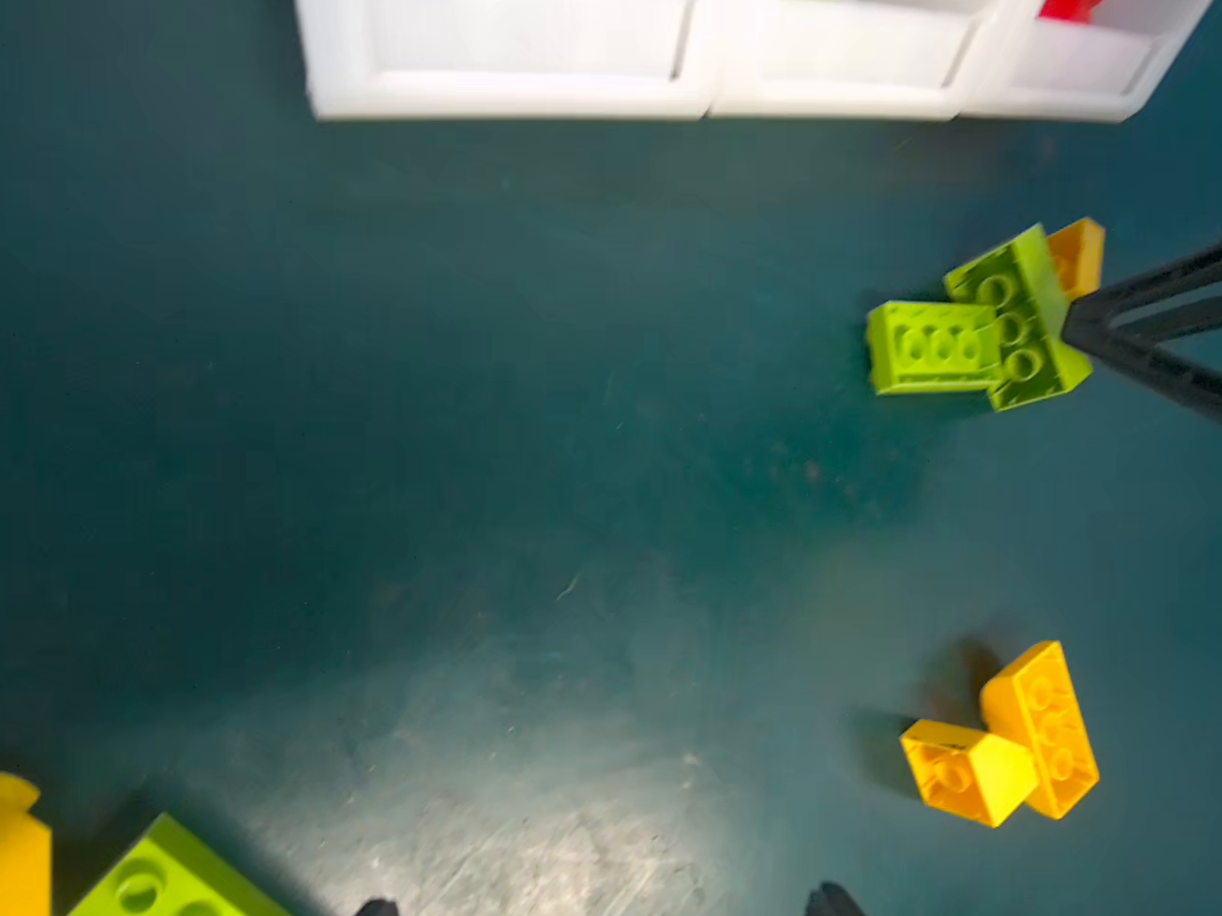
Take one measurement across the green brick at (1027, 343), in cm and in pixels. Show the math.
Physical size: about 6.2 cm
Edge pixels: (991, 251), (1049, 397)
Size in pixels = sqrt((1049 - 991)^2 + (397 - 251)^2) = 157 px
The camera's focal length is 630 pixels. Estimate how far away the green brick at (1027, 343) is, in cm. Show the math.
Depth = focal length * physical size / size in pixels = 630 * 6.2 / 157 = 24.9 cm
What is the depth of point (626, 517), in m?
0.214
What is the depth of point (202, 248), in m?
0.168
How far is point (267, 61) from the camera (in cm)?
17.5
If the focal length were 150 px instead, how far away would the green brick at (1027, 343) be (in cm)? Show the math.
Depth = focal length * physical size / size in pixels = 150 * 6.2 / 157 = 5.9 cm
